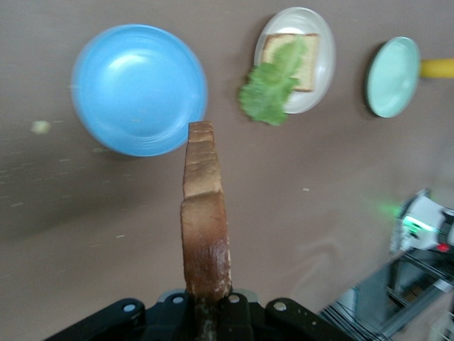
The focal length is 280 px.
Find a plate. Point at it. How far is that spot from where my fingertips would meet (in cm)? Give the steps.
Where the fingertips would meet: at (212, 277), depth ≈ 16.4 cm
Plate: at (139, 87), depth ≈ 43.5 cm
Forward = object depth − fingertip depth = 43.5 − 16.4 = 27.1 cm
Right of the fingertips ≈ -13.3 cm
Down from the fingertips ≈ -20.0 cm
Straight-line distance = √(forward² + right² + down²) = √(27.1² + (-13.3)² + (-20.0)²) = 36.2 cm
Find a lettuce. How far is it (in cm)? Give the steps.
Location: (262, 99)
Edge pixels: (258, 120), (281, 46)
Size in pixels = √((281 − 258)² + (120 − 46)²) = 77 px
Physical size ≈ 14.2 cm
Depth = focal length × physical size ÷ size in pixels = 280 × 14.2 ÷ 77 = 51.6 cm
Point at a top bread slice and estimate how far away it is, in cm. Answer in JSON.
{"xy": [305, 74], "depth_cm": 57.6}
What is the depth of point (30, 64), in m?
0.369
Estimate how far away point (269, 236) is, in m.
0.709
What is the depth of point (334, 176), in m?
0.758
